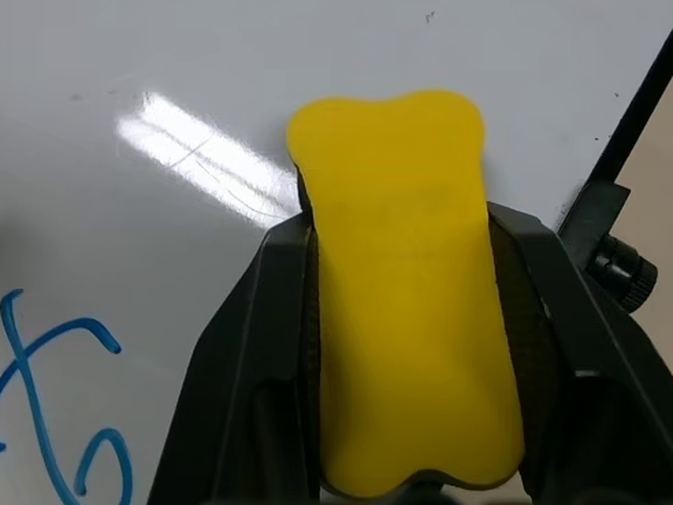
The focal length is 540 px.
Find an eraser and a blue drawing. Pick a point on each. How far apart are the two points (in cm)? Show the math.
Eraser: pixel (406, 288), depth ~ 8.7 cm
Blue drawing: pixel (37, 405), depth ~ 10.1 cm
Gap in the image plane ~ 7.3 cm
Depth gap = 10.1 - 8.7 = 1.4 cm
Total distance = sqrt(gap in the image plane**2 + depth gap**2) = sqrt(7.3**2 + 1.4**2) = 7.4 cm
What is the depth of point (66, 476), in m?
0.10
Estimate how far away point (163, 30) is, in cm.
12.6
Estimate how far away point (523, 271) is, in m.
0.08
